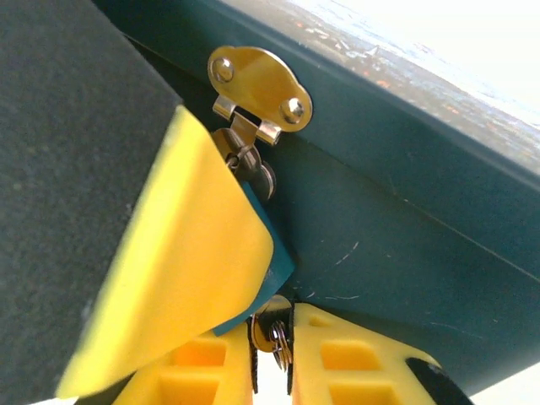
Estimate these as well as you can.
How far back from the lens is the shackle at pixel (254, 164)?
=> approximately 2.8 in
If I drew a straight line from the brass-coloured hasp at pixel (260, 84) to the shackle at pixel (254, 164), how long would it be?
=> approximately 0.7 in
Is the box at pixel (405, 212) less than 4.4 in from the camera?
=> yes
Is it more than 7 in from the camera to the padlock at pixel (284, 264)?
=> no
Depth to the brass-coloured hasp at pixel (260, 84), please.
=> approximately 2.4 in
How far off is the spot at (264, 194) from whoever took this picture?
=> approximately 2.9 in
